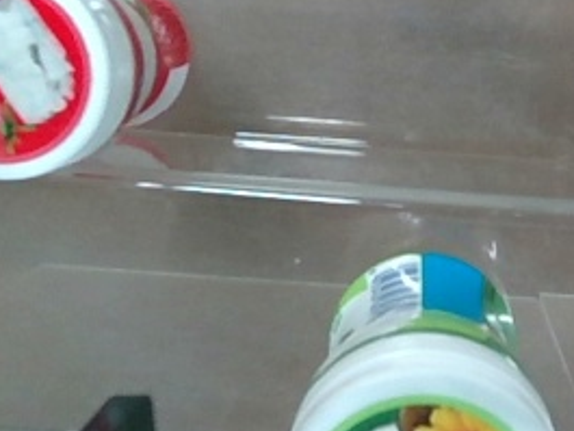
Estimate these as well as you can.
> For this image, is pixel (141, 254) less than 200mm away from the camera? (Y/N)
N
> Need the farther of pixel (92, 66) and pixel (20, 356) from the camera.
pixel (20, 356)
> From where this photo was taken, how far away is pixel (57, 247) (mm)? Just the number.
254
